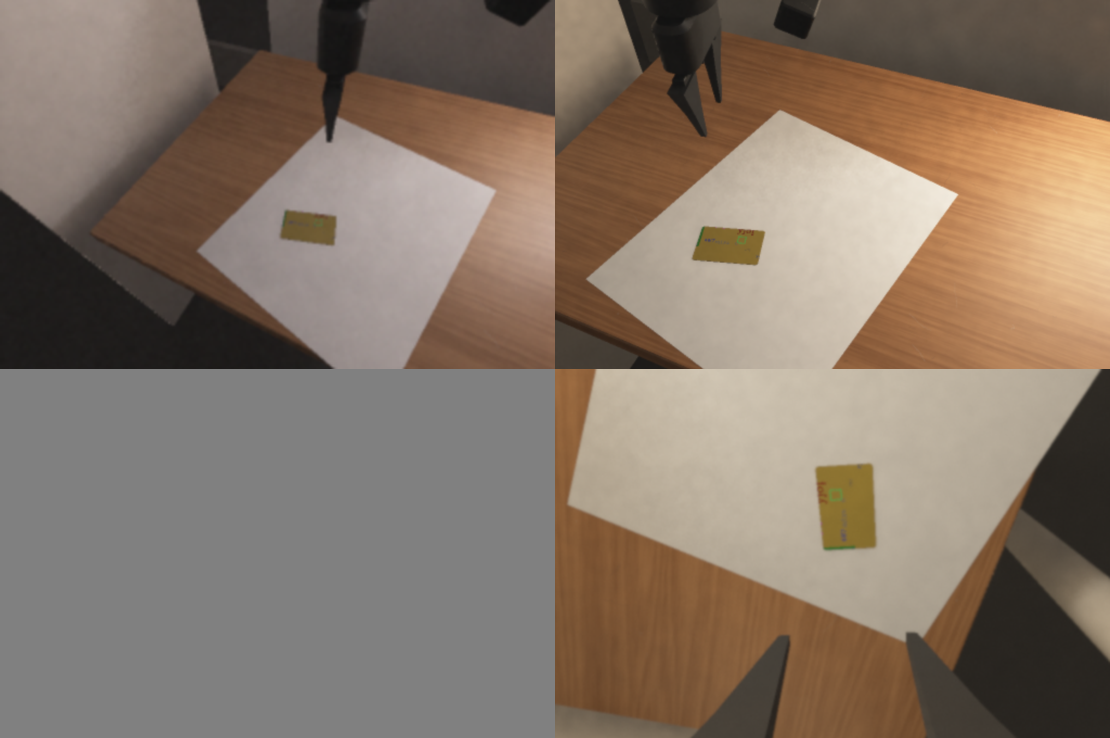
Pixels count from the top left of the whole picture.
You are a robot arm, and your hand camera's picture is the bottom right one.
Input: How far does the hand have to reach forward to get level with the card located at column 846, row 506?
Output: 9.0 in
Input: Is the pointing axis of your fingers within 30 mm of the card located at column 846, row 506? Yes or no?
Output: yes
